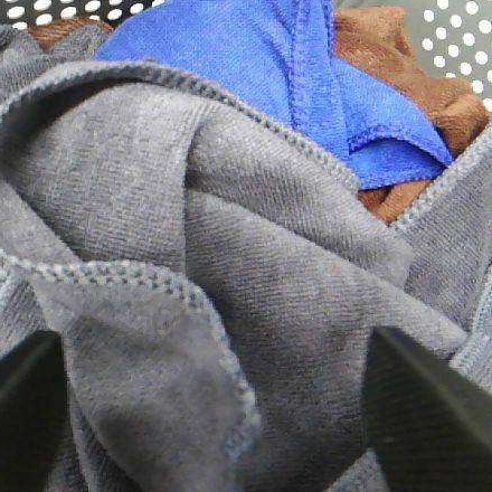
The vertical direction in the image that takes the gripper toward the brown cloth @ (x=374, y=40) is up.
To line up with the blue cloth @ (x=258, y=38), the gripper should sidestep right.
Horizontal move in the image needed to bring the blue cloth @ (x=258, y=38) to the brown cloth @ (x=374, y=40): right.
